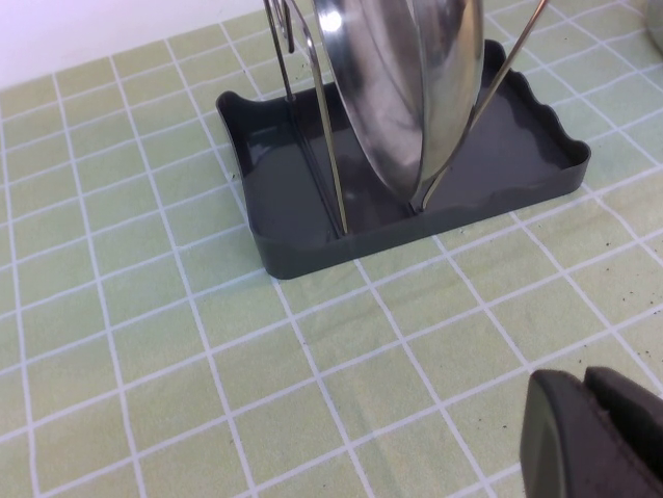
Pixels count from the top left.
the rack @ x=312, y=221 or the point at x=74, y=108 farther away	the point at x=74, y=108
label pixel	no label visible
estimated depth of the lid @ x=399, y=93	37.4 cm
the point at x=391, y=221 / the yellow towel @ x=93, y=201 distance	no yellow towel in this image
